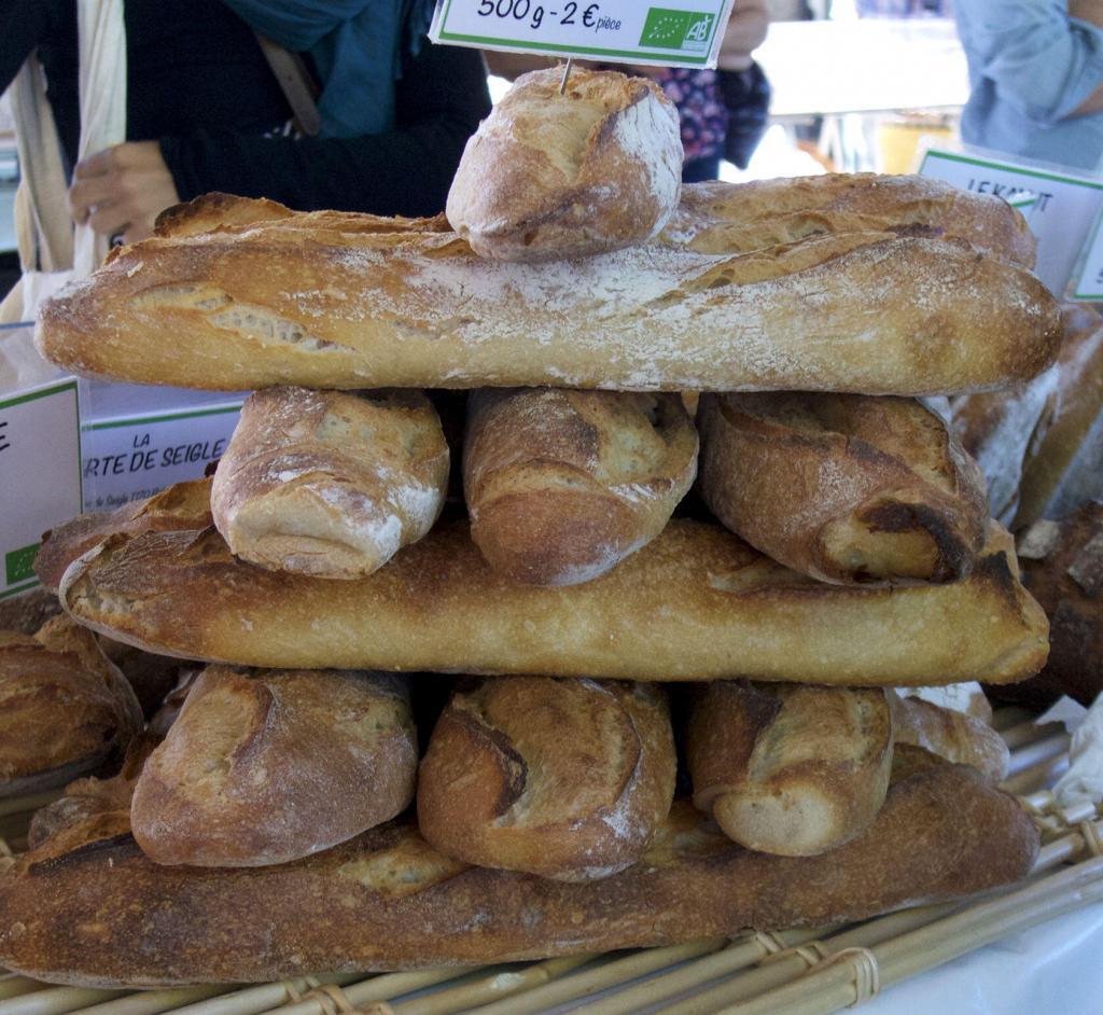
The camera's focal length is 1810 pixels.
the white price card at (151, 453) ↔ the crusty bread loaf at (555, 313) distance (cm)	34
the crusty bread loaf at (555, 313) span (cm)	43
larger camera distance the crusty bread loaf at (555, 313) or the white price card at (151, 453)	white price card
